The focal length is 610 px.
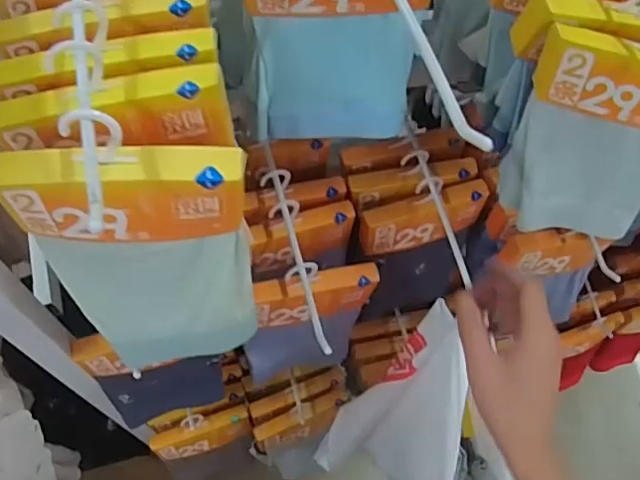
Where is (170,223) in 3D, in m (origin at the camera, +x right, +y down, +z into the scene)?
(-0.083, -0.011, 0.335)

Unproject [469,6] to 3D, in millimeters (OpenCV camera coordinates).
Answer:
(130, -211, 500)

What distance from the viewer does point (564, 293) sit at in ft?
2.348

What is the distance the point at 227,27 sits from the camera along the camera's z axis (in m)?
0.481

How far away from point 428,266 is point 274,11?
38.1cm

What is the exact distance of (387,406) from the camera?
2.296 ft

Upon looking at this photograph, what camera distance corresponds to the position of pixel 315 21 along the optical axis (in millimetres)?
440

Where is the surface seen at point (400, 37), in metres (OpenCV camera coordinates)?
(0.064, -0.164, 0.467)

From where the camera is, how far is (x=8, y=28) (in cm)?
33.8

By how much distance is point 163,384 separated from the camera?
0.617 metres

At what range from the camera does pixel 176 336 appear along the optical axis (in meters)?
0.424

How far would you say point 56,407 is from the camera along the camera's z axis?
120.6cm

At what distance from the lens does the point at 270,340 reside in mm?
632

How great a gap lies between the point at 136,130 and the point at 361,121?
0.758 feet
